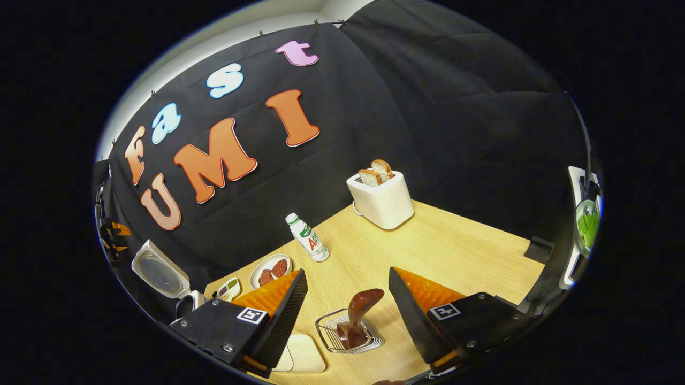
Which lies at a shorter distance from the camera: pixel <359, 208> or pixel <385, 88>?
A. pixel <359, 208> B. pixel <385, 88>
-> A. pixel <359, 208>
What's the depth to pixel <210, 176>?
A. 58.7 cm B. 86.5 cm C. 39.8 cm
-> A. 58.7 cm
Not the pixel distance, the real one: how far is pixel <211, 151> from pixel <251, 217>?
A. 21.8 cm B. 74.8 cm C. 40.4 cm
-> C. 40.4 cm
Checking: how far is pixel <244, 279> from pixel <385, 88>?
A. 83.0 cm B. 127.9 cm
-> B. 127.9 cm
